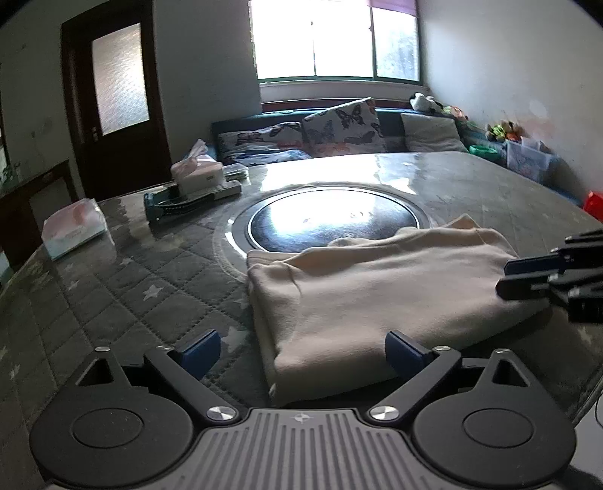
depth difference (the tissue box at [196, 170] farther than the cream garment at [377, 298]) - 26.0 cm
depth difference (the round inset plate at [332, 222] farther than the surface at [162, 298]) - 11.3 cm
depth difference (the surface at [365, 28] farther than the surface at [72, 312]) - 201.2 cm
depth difference (the soft tissue pack at [74, 228] farther than the surface at [233, 342]) - 14.6 cm
the surface at [499, 92] depth value - 172.4 cm
depth at the surface at [308, 263] - 24.7 cm
depth reading for the surface at [429, 72] - 251.2 cm
